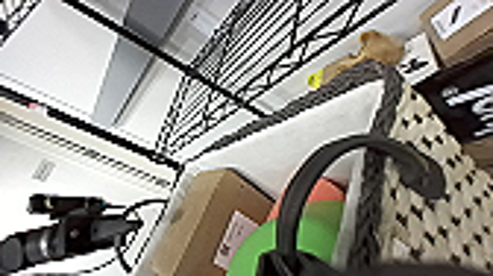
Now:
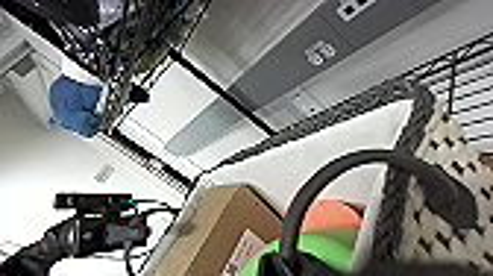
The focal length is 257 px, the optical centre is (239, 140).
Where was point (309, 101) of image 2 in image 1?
[208, 19]
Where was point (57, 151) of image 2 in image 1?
out of view
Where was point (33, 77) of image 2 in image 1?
out of view
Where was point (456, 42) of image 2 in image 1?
out of view
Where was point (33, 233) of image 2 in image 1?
out of view
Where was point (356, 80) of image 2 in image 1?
out of view
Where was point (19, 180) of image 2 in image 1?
out of view
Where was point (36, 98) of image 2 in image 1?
out of view
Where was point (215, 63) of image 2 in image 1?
out of view
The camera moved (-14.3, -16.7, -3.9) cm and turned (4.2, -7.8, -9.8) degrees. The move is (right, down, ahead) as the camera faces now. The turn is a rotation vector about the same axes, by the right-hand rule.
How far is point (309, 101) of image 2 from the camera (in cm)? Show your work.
Same point in image 1: (208, 19)
Lens distortion: small
With the camera's turn undone = (208, 19) rotated by (-4.2, 7.8, 9.8) degrees = (262, 41)
Disparity in y = 41 - 101 = -60 px
Pixels from centre = 41 - 140 = -99 px
Depth = (focal length * move down - pixels from centre * move ahead) / disparity = (257 * (-16.7) - (-99) * (-3.9)) / (-60) = (-4291.9 - 386.1) / (-60) = -4678 / (-60) = 78.0 cm
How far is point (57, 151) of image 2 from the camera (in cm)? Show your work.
Same point in image 1: out of view, so can't triangulate
Estimated depth ≈ 255.3 cm
